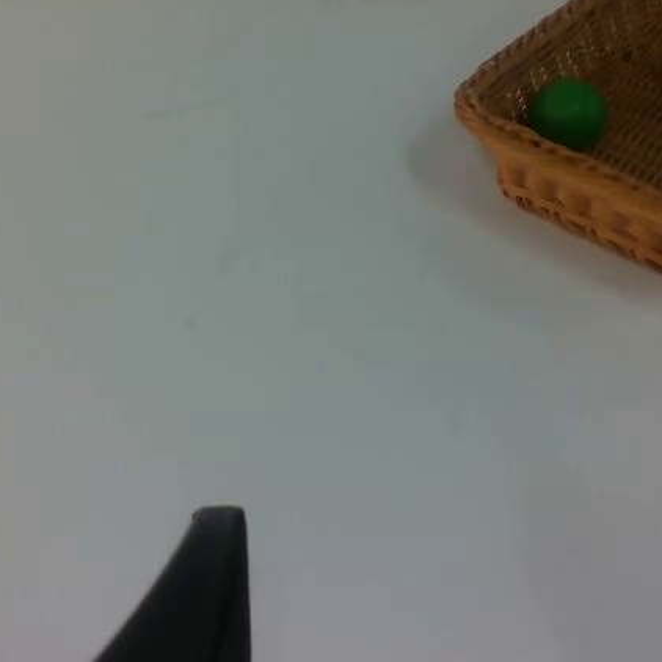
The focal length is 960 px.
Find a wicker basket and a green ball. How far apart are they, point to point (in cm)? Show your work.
Wicker basket: pixel (643, 198), depth ≈ 47.1 cm
Green ball: pixel (570, 105), depth ≈ 53.9 cm
Difference across the image ≈ 6.1 cm
Depth difference = 53.9 - 47.1 = 6.8 cm
Straight-line distance = √(difference across the image² + depth difference²) = √(6.1² + 6.8²) = 9.1 cm
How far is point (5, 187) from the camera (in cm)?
58.7
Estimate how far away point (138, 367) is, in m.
0.492
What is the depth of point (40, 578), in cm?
41.9
